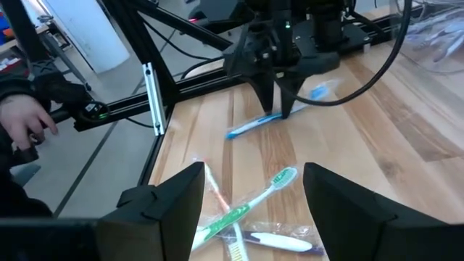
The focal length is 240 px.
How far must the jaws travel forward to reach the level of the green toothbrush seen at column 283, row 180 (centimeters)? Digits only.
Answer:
12.5
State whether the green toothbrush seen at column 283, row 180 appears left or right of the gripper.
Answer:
right
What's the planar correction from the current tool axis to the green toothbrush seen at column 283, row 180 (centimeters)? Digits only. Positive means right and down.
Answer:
4.4, 8.3
